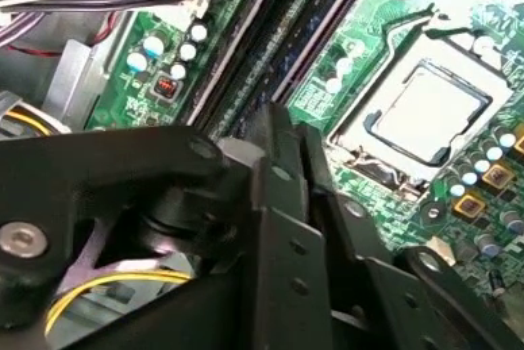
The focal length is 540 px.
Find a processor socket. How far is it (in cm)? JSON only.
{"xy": [436, 95], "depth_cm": 20.9}
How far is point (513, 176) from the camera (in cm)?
22.8
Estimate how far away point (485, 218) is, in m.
0.247
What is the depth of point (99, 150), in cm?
10.0
